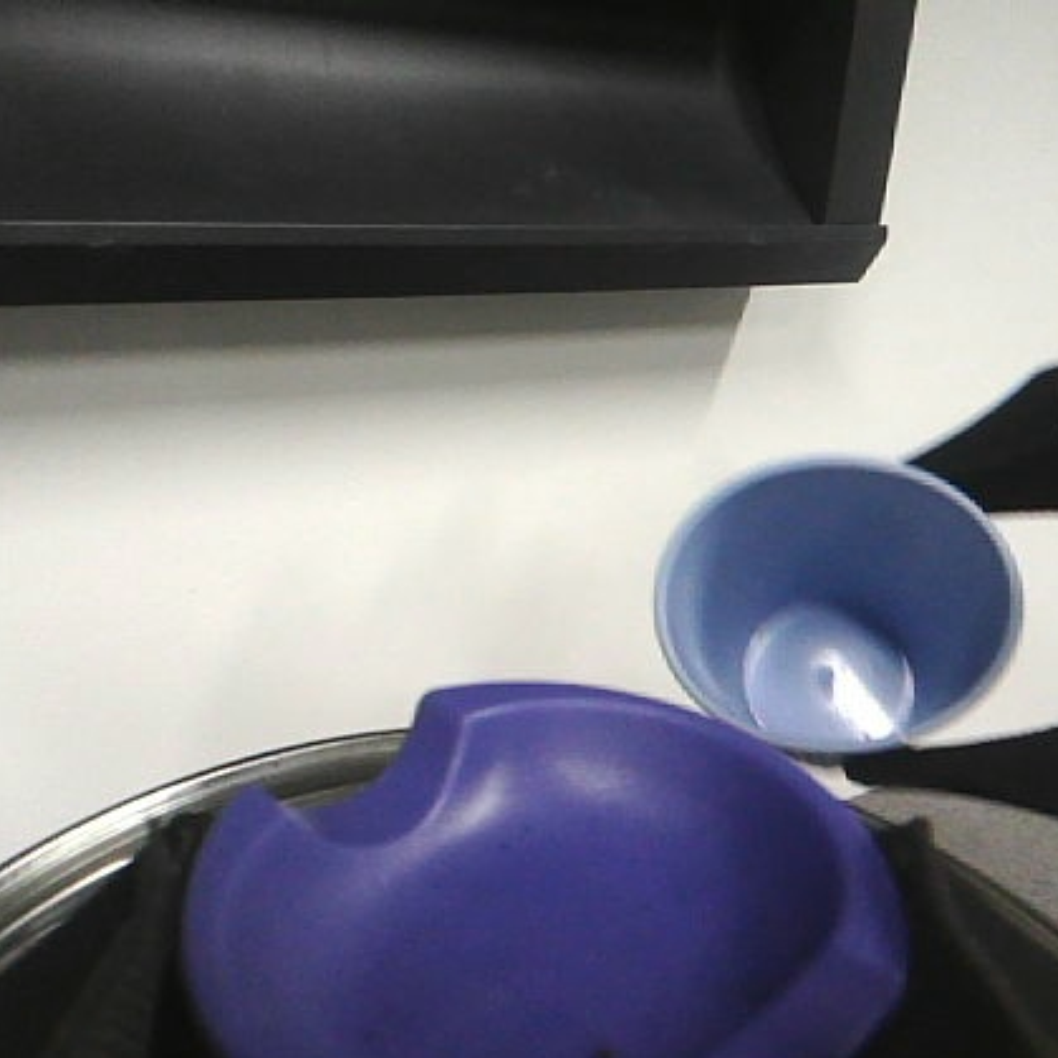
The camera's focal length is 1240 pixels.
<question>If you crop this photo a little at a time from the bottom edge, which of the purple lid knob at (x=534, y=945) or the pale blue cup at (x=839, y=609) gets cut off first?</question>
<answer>the purple lid knob</answer>
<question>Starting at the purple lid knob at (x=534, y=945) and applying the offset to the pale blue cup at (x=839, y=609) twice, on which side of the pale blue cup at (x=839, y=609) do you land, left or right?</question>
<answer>right</answer>
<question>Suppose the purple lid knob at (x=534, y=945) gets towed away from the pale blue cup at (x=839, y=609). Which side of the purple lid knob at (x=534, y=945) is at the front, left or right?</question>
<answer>left</answer>
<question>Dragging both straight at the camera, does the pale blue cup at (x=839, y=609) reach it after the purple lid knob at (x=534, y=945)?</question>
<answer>yes</answer>
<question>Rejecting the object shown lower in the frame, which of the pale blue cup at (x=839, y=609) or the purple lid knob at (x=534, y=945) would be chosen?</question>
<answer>the pale blue cup</answer>
